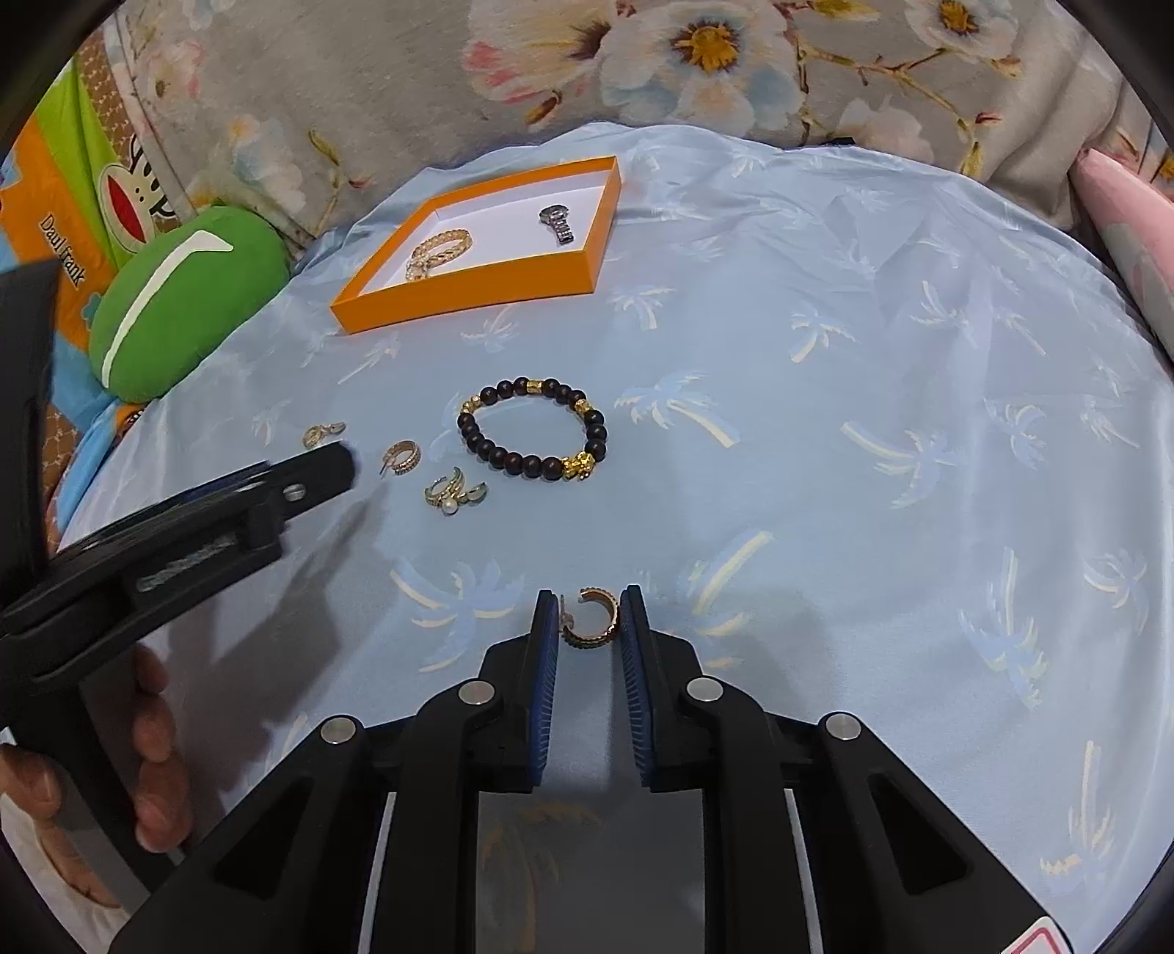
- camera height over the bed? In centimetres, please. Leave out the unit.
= 12.2
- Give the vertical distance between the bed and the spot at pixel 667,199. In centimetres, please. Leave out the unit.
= 1.7
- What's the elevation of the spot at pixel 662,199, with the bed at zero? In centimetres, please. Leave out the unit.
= 1.7
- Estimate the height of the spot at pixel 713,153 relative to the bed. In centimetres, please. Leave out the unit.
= 5.2
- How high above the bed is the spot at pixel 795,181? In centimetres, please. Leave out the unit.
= 3.2
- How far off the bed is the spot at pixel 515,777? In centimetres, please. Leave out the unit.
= 5.1
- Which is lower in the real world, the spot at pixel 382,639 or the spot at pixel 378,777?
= spot at pixel 382,639
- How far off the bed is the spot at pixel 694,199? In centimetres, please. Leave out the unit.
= 1.7
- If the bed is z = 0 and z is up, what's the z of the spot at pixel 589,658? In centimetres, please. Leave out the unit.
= 0.0
